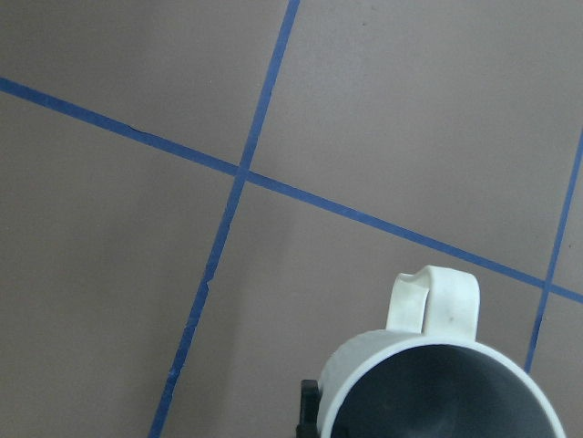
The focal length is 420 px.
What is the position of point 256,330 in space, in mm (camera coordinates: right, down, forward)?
(-33, 100, 388)

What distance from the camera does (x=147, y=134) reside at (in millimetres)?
357

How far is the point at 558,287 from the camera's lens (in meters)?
0.51

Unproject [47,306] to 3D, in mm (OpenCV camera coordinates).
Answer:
(-192, 66, 332)

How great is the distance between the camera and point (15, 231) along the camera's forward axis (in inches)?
12.81

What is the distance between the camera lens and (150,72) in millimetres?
358

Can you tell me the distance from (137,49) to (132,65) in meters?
0.01

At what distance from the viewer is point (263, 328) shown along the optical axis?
1.280ft

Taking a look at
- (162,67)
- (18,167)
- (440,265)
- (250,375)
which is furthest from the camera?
(440,265)

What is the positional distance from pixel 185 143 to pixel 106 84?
78 mm

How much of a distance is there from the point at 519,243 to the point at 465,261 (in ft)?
0.26

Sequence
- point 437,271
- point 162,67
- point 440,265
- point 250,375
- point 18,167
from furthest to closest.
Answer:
1. point 440,265
2. point 250,375
3. point 162,67
4. point 18,167
5. point 437,271

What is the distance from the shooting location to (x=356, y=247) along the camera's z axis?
422 millimetres

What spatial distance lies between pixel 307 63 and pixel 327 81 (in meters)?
0.03

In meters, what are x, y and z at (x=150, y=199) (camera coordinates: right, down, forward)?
(-0.119, -0.019, 0.358)

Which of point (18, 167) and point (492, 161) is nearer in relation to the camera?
point (18, 167)

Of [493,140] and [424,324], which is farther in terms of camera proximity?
[493,140]

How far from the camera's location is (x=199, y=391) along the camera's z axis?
371 mm

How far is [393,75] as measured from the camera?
0.43 metres

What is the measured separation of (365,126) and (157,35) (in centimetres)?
20.9

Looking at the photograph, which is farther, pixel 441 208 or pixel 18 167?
pixel 441 208

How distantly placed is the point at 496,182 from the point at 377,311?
20.5cm

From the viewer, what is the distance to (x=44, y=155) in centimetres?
33.2
